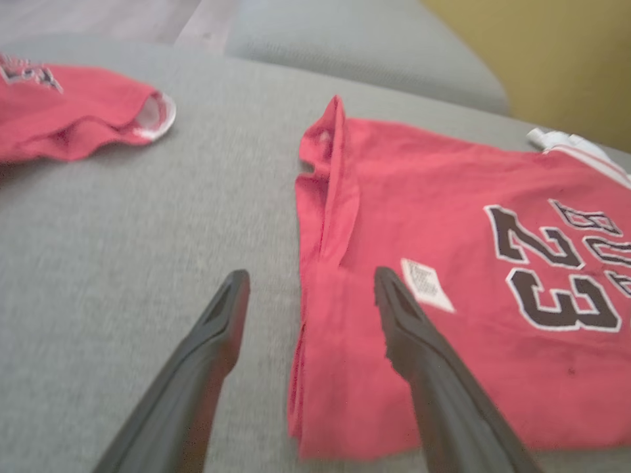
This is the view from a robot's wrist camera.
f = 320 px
How far away does the jersey at (481, 198) sit from the point where this was shot, in millimetres?
=> 245
is the camera less than 85 millimeters away from the point at (265, 318)
(Y/N)
=> N.
If I'm looking through this camera, how far away is the point at (382, 184), in millimetres?
=> 227
For this image, determine the depth of the point at (358, 206). In millimetres, please.
=> 196
